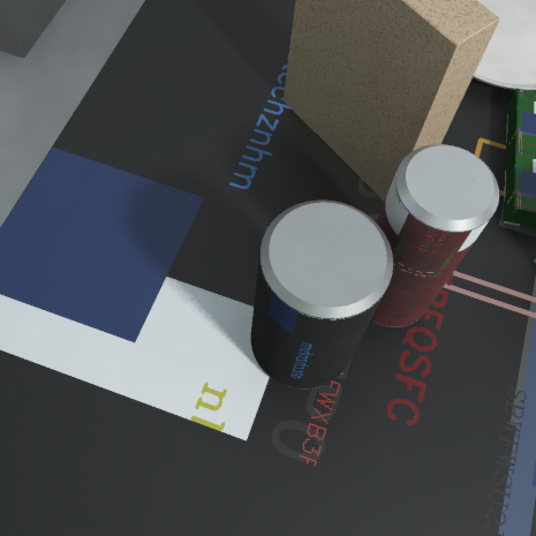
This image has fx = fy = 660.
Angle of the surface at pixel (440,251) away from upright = 0 deg
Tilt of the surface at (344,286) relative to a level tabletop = 0 deg
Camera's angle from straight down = 27 deg
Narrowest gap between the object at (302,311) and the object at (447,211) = 1.2 cm
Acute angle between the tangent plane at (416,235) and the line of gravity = 0 deg
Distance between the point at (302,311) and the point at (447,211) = 8.7 cm
